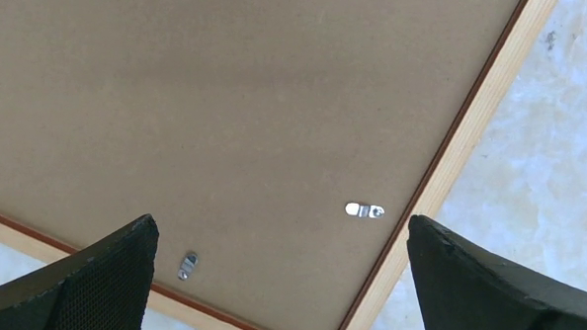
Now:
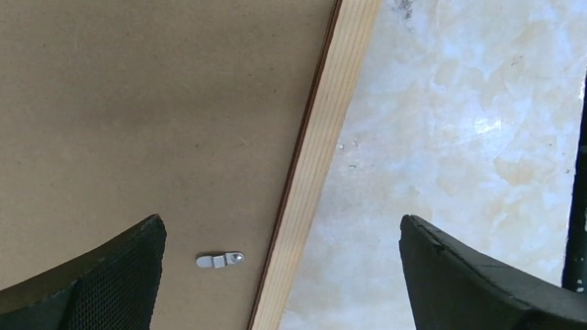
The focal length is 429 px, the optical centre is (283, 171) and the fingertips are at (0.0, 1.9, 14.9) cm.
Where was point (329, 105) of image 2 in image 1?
[488, 95]
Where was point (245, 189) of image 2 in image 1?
[403, 152]
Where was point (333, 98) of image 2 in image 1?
[493, 90]
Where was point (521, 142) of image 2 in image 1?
out of view
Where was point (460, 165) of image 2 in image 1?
[568, 173]
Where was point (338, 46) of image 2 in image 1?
[505, 53]
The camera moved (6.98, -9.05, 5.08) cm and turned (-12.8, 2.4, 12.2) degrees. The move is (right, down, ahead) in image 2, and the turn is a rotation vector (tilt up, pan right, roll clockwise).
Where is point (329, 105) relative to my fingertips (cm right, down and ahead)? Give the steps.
Same point in image 1: (488, 95)
Lens distortion: small
Without the rotation = (488, 95) rotated by (12.8, -2.4, -12.2) degrees = (449, -50)
Disparity in y = -50 − 105 = -155 px
Pixels from centre = -50 − 171 = -221 px
Depth = (focal length × move down − pixels from centre × move ahead) ÷ disparity = (429 × (-9.05) − (-221) × 5.08) ÷ (-155) = (-3882.45 − (-1122.68)) ÷ (-155) = -2759.77 ÷ (-155) = 17.8 cm
Right of the camera = (x − centre x) × depth ÷ focal length = (329 − 283) × 17.8 ÷ 429 = 1.9 cm
Down from the camera = (y − centre y) × depth ÷ focal length = (105 − 171) × 17.8 ÷ 429 = -2.7 cm
From the fingertips = (right, down, depth) − fingertips = (1.9, -2.7, 17.8) − (0.0, 1.9, 14.9) = (1.9, -4.6, 2.9) cm
Between the fingers? no
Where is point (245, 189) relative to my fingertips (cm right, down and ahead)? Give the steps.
Same point in image 1: (403, 152)
Lens distortion: small
Without the rotation = (403, 152) rotated by (12.8, -2.4, -12.2) degrees = (371, 30)
Disparity in y = 30 − 189 = -159 px
Pixels from centre = 30 − 171 = -141 px
Depth = (focal length × move down − pixels from centre × move ahead) ÷ disparity = (429 × (-9.05) − (-141) × 5.08) ÷ (-159) = (-3882.45 − (-716.28)) ÷ (-159) = -3166.17 ÷ (-159) = 19.9 cm
Right of the camera = (x − centre x) × depth ÷ focal length = (245 − 283) × 19.9 ÷ 429 = -1.8 cm
Down from the camera = (y − centre y) × depth ÷ focal length = (189 − 171) × 19.9 ÷ 429 = 0.8 cm
From the fingertips = (right, down, depth) − fingertips = (-1.8, 0.8, 19.9) − (0.0, 1.9, 14.9) = (-1.8, -1.1, 5.0) cm
Between the fingers? no
